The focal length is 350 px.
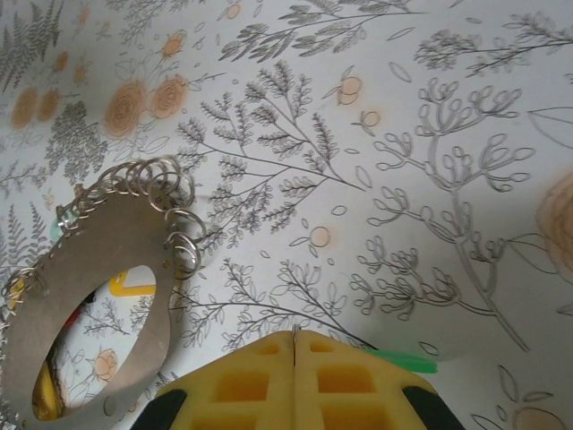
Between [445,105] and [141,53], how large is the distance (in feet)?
0.68

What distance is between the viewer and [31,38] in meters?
0.34

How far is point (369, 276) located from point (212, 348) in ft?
0.27

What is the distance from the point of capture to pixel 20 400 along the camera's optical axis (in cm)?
20.9

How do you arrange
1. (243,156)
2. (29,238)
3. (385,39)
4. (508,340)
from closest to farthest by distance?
(508,340)
(385,39)
(243,156)
(29,238)

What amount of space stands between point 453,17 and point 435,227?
0.09 meters

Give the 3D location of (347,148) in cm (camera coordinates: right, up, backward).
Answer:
(2.6, 2.9, -15.2)

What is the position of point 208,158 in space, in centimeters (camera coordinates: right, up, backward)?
(-4.4, 3.1, -19.1)

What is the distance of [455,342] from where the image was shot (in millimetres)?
118

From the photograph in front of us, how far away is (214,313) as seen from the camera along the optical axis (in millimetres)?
167

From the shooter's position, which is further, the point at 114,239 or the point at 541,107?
the point at 114,239

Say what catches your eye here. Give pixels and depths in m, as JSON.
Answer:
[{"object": "yellow key", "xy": [134, 290], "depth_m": 0.196}]

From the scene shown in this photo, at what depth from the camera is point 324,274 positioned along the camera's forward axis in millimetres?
145

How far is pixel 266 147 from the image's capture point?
0.568ft

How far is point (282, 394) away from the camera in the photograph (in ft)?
0.20

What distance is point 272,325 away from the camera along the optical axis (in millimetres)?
152

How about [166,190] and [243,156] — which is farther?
[166,190]

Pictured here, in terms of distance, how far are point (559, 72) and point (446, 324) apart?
96mm
